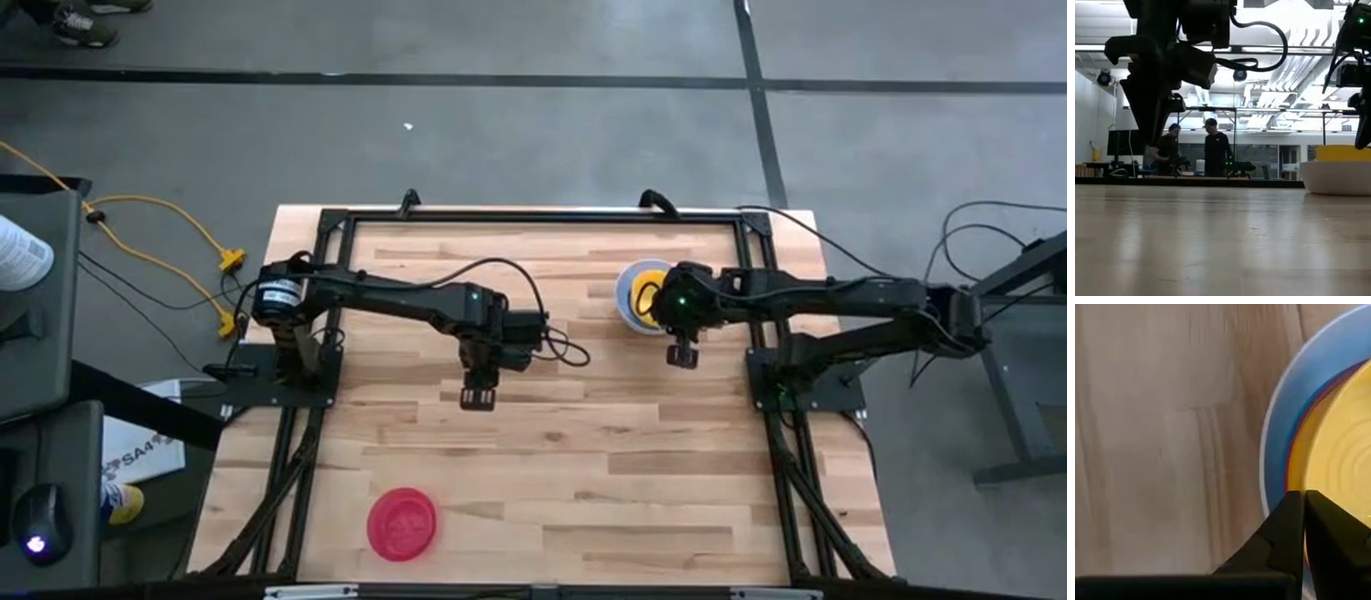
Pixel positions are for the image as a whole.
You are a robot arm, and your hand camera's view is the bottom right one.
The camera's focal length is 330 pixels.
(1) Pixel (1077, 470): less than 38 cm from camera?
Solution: Yep
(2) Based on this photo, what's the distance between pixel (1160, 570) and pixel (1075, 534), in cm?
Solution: 5 cm
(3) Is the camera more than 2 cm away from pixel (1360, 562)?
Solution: Yep
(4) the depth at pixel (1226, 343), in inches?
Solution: 8 in
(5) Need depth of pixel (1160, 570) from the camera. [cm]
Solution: 19 cm
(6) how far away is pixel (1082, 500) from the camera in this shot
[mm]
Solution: 190 mm
